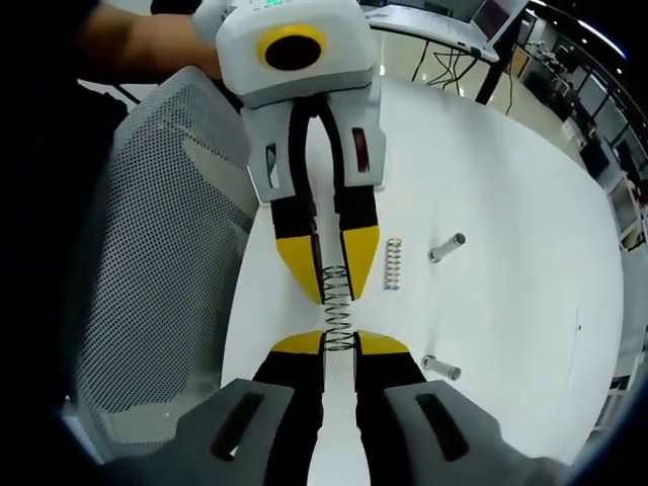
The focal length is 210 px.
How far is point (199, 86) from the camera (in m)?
0.14
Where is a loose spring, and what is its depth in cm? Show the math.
Location: (394, 264)
Endpoints: (391, 290), (393, 238)
Apparent size = sqrt((393 - 391)^2 + (290 - 238)^2) = 52 px
Real size: about 5.5 cm
Depth = focal length * real size / apparent size = 210 * 5.5 / 52 = 22.2 cm
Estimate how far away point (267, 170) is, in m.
0.11
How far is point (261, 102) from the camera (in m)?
0.10
